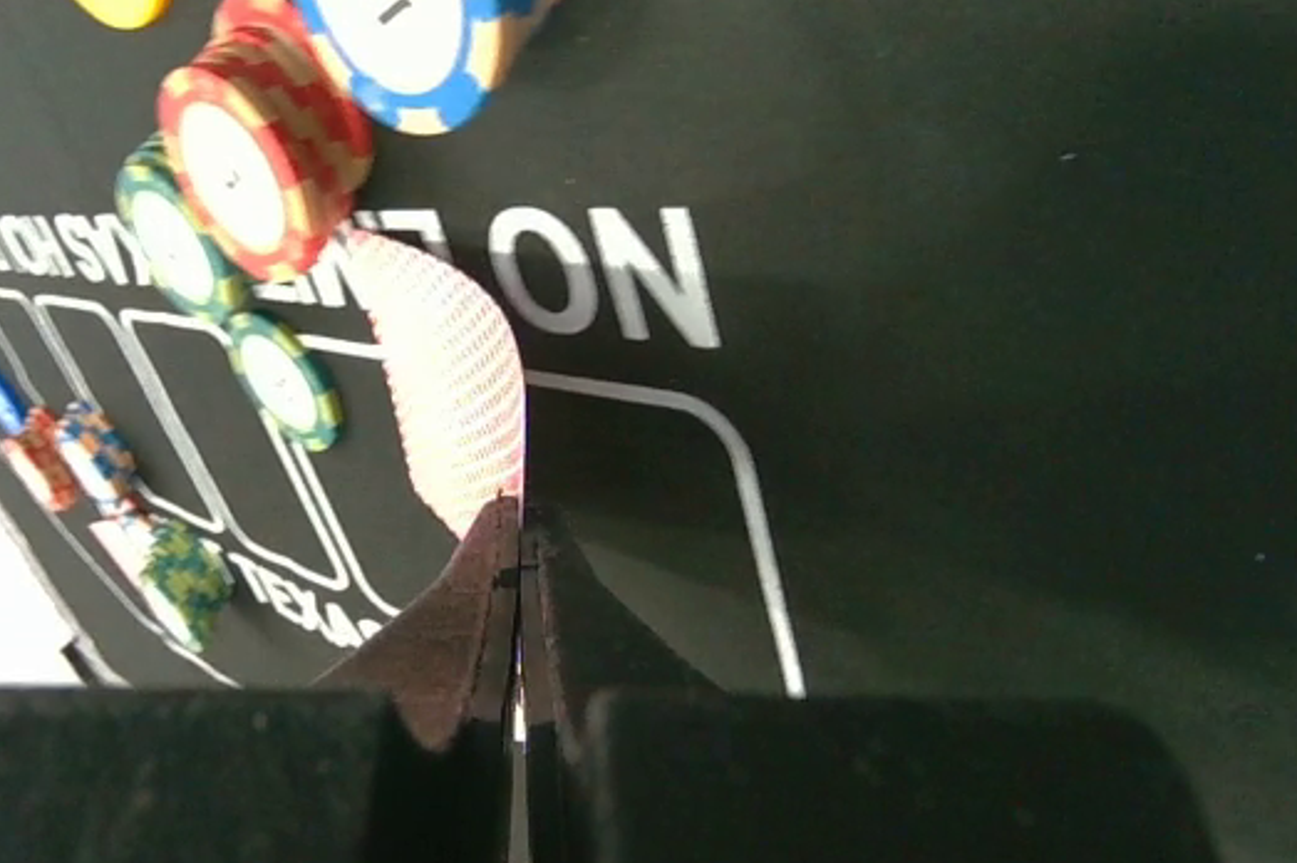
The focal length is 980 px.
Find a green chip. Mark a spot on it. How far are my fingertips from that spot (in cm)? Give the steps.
Where the fingertips would meet: at (522, 523), depth ≈ 14.9 cm
Green chip: at (202, 283), depth ≈ 21.8 cm
Ahead = object depth − fingertip depth = 21.8 − 14.9 = 6.9 cm
Right of the fingertips ≈ -7.2 cm
Down from the fingertips ≈ -4.5 cm
Straight-line distance = √(ahead² + right² + down²) = √(6.9² + (-7.2)² + (-4.5)²) = 10.9 cm
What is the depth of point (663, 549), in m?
0.176
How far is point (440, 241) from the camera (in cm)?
17.1
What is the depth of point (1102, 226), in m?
0.096
